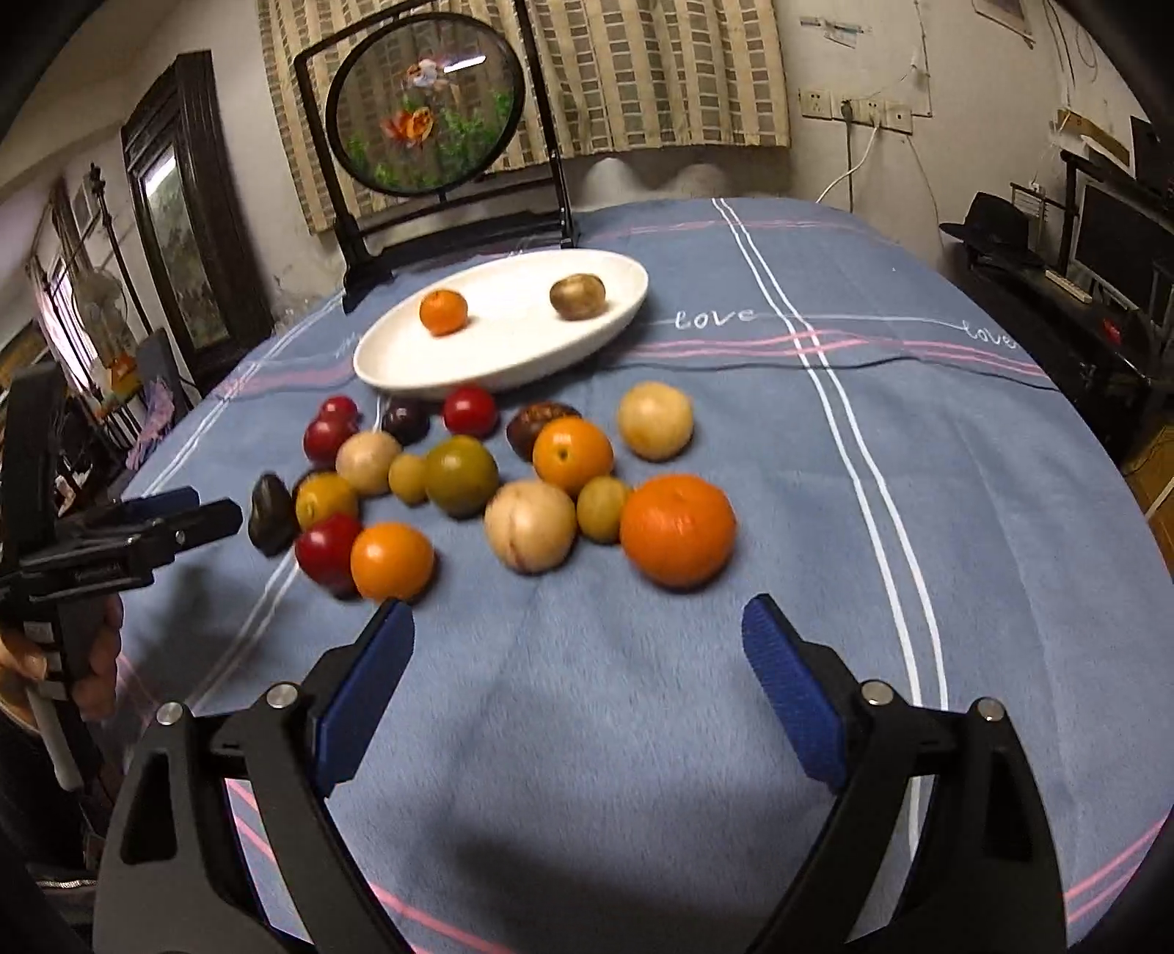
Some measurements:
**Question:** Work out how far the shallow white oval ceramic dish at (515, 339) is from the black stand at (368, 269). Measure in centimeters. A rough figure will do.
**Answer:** 44

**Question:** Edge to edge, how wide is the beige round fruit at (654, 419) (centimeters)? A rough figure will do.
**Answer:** 4

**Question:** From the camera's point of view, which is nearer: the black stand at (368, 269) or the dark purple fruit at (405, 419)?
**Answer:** dark purple fruit

